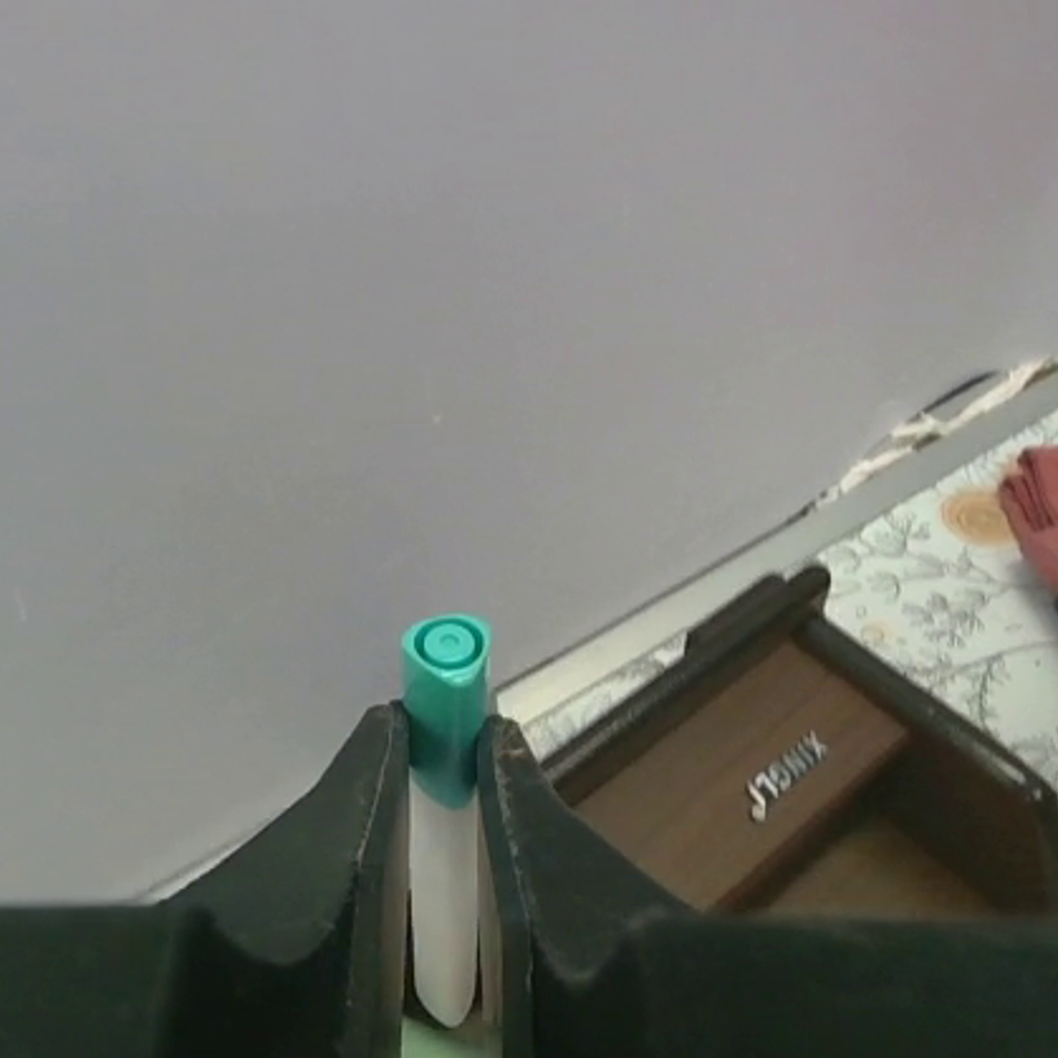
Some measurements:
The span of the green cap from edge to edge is one centimetre.
